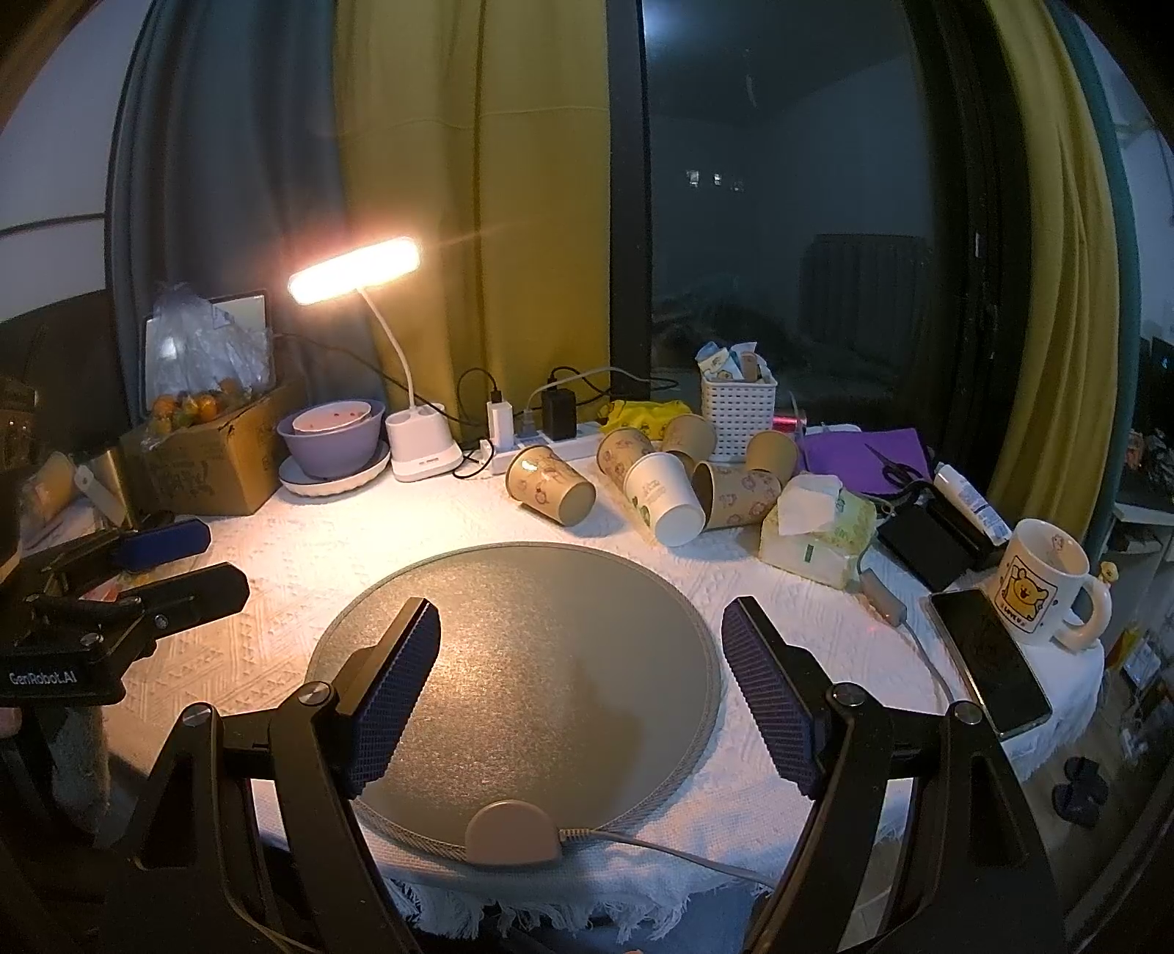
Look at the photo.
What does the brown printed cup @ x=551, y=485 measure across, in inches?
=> 2.4 in
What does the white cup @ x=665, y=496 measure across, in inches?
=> 2.4 in
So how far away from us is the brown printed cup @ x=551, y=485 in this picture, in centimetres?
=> 46.8 cm
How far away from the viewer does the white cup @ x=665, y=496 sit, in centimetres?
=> 42.6 cm
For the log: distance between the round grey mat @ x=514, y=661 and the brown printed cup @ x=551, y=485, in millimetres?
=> 204 mm
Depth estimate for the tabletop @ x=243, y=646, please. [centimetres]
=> 29.5 cm
